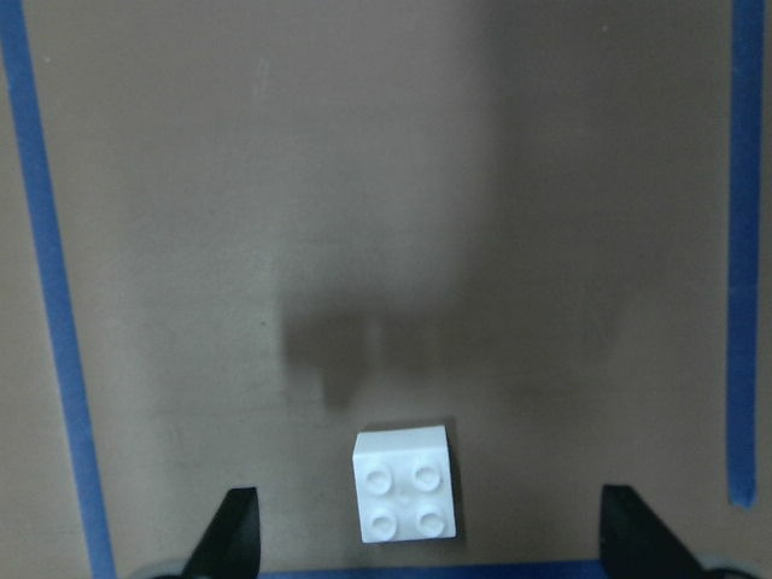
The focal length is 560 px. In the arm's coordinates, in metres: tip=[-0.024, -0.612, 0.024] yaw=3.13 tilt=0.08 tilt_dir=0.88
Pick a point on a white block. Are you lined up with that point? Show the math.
White block: at (401, 465)
Spot straight below the gripper: (430, 458)
Offset right in the picture ≈ -0.010 m
Offset up in the picture ≈ -0.002 m
Picture right, in the arm's axes = (cos(yaw), sin(yaw)) = (cos(3.13), sin(3.13)) = (-1.000, 0.012)
Picture up, in the arm's axes = (-sin(yaw), cos(yaw)) = (-0.012, -1.000)
Move = offset right * picture right + offset up * picture up = -0.010 * (-1.000, 0.012) + (-0.002) * (-0.012, -1.000) = (0.010, 0.002) m
Target = tip + move = (-0.024, -0.612) + (0.010, 0.002) = (-0.014, -0.610) m
Length of the move = sqrt(0.010^2 + 0.002^2) = 0.010 m
Lined up (within 0.02 m)? 0.010 < 0.02, so yes
